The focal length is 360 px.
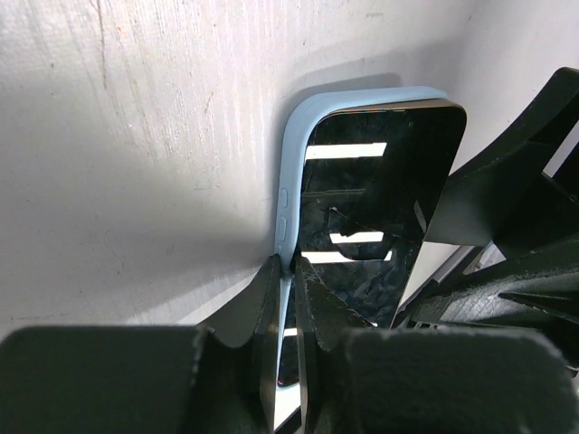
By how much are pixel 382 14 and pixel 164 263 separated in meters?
0.118

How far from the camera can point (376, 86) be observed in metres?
0.149

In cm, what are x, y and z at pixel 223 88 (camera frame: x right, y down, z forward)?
(-1.9, -3.7, 9.7)

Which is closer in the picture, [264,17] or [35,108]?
[35,108]

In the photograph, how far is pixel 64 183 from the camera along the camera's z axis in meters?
0.080

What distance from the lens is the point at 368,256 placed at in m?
0.167

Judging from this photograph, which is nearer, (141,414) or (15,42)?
(141,414)

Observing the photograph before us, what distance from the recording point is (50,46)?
0.218ft

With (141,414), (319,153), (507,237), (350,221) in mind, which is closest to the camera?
(141,414)

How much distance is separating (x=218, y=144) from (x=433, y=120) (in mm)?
84

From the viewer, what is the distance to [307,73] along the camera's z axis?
0.117 m

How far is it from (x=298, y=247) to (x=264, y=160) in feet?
0.135

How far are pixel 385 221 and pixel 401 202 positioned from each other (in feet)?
0.034

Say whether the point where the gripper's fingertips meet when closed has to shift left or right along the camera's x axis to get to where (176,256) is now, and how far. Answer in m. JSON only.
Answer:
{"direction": "left", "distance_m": 0.035}

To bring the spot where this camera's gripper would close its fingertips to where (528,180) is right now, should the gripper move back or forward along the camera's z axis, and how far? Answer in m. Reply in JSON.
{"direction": "forward", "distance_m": 0.037}

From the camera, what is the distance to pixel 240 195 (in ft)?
0.400

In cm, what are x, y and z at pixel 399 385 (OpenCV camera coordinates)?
(1.0, 1.4, 3.1)

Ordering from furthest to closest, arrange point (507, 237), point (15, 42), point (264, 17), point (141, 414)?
point (507, 237)
point (264, 17)
point (15, 42)
point (141, 414)

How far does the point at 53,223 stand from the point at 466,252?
501mm

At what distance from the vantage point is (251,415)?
2.72 inches

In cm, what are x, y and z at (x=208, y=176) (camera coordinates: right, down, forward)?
(-2.5, -1.4, 10.8)

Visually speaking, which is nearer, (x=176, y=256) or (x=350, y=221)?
(x=176, y=256)

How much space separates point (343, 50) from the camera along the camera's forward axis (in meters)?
0.125

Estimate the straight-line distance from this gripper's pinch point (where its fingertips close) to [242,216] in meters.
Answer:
0.034

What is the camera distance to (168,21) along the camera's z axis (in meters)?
0.079

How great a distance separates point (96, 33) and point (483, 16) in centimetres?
20.1

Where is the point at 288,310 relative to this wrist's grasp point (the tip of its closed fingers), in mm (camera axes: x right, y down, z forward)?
(0, 24, 16)
